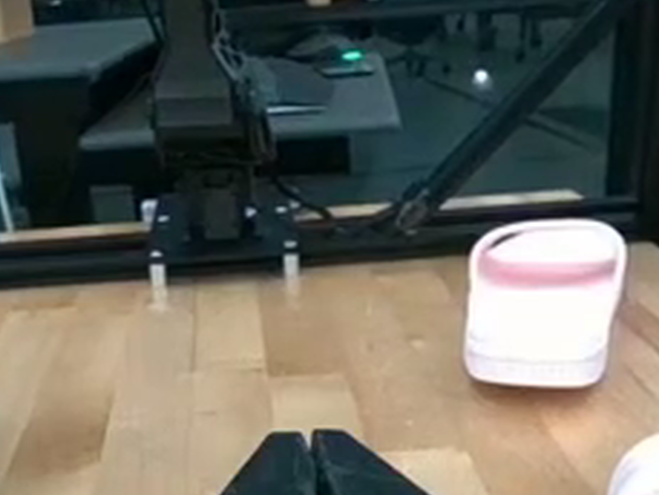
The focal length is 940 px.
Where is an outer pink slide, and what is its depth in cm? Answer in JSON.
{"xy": [545, 263], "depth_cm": 61.8}
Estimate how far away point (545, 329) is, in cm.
53.5
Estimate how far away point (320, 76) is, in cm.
124.2
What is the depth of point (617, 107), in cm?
75.9
